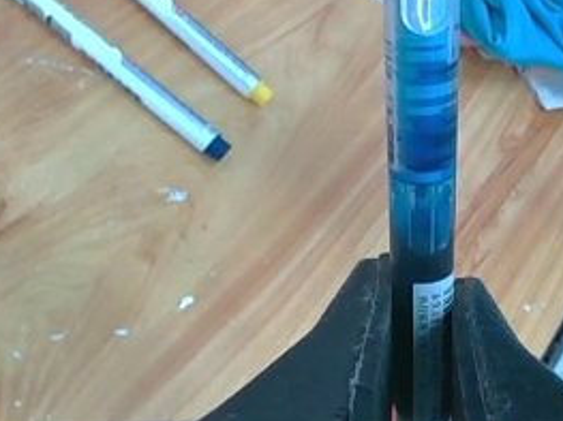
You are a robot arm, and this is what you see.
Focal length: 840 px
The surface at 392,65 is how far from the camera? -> 10.6 cm
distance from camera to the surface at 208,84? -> 36.2 cm
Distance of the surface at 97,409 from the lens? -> 29.9 cm
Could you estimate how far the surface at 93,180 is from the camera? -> 32.7 cm
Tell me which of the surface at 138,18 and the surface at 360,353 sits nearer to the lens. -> The surface at 360,353
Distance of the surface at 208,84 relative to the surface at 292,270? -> 8.7 cm
